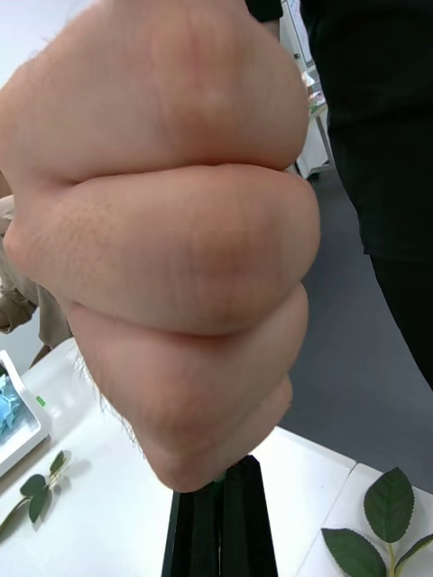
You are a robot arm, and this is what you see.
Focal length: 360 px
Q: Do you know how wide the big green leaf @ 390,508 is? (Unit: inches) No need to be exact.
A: 2
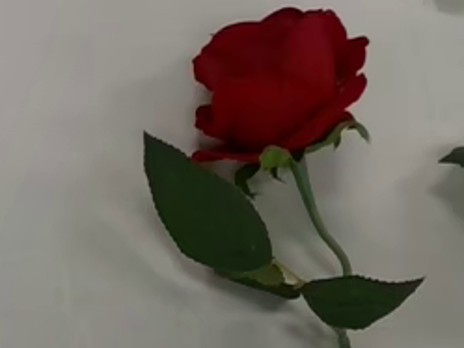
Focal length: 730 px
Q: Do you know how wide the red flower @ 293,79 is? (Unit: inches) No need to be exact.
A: 3
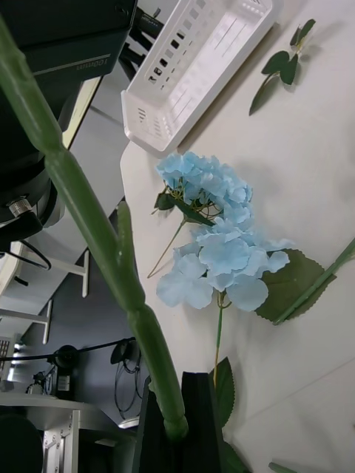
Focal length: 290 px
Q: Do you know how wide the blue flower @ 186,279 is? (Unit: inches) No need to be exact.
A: 2
